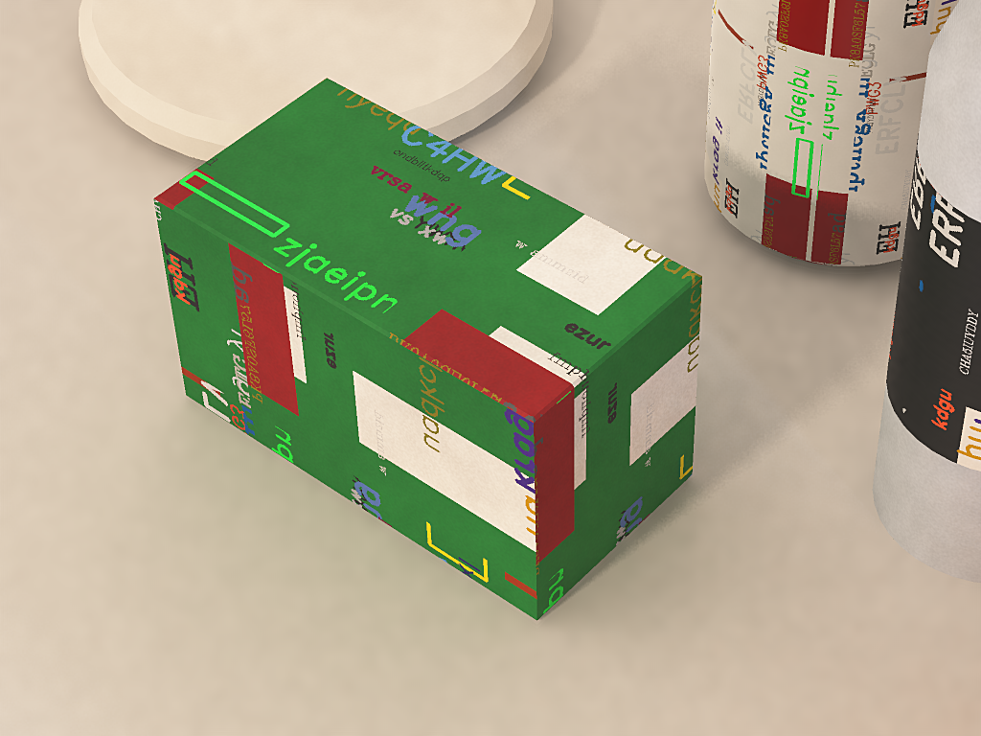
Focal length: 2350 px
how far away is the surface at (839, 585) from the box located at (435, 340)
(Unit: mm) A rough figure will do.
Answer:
124 millimetres.
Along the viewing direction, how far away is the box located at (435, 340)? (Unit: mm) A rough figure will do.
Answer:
555 millimetres.
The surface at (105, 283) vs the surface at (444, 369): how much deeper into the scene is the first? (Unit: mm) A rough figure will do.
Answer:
131 millimetres.
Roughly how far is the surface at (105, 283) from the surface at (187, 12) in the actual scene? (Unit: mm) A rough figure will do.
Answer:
109 millimetres.
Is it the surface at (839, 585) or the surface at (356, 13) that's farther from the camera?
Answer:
The surface at (356, 13).
